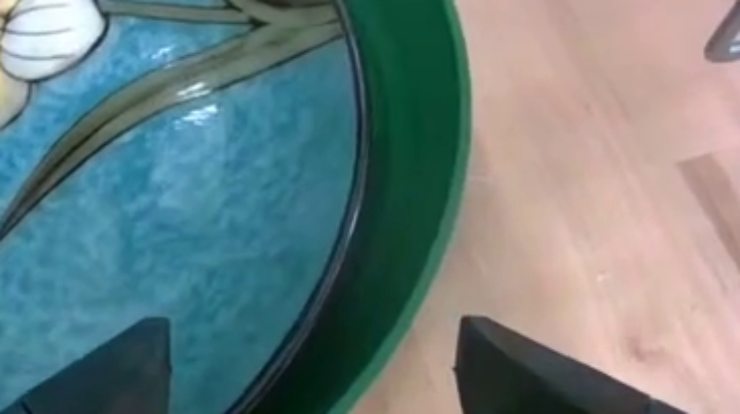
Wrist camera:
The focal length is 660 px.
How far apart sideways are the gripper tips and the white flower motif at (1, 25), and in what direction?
Left 9.3 centimetres.
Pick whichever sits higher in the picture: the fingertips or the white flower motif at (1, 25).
The white flower motif at (1, 25).
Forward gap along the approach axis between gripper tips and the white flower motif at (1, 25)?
Approx. 11.1 centimetres.
